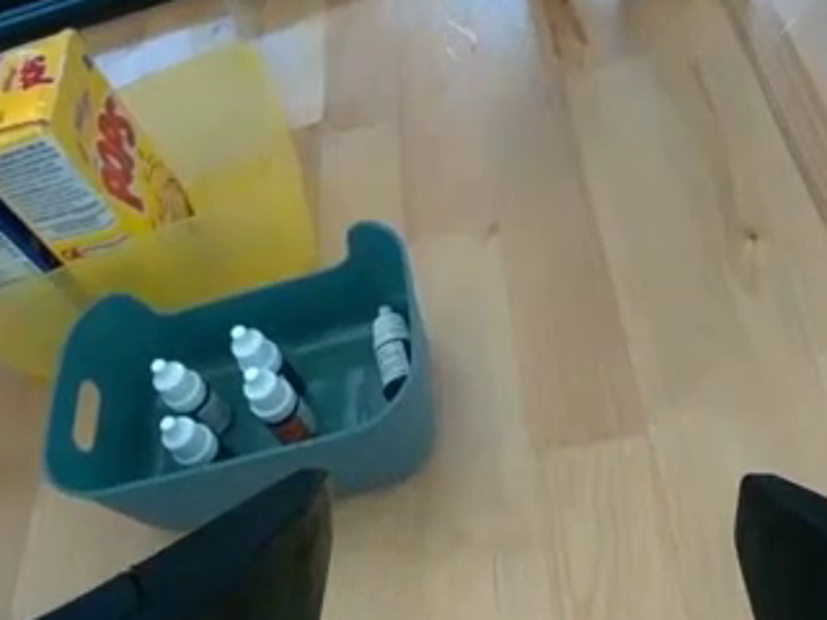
Q1. Would moving the small bottle at column 184, row 391 left or right bring it to the horizontal centre of the image? Return JSON.
A1. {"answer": "right"}

Q2. Would the fingertips move past the small bottle at column 184, row 391 with the gripper advancing 0.5 m? Return JSON.
A2. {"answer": true}

